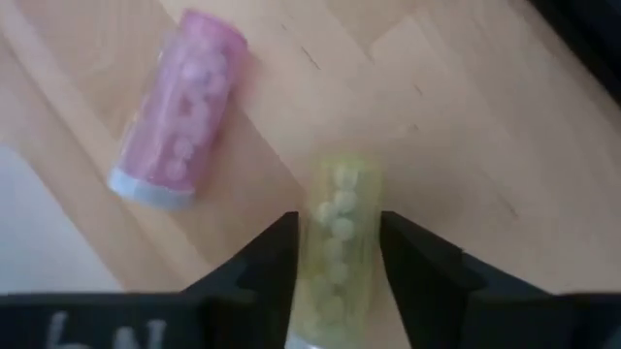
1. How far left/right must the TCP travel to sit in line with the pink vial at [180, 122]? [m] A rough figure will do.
left: 0.05
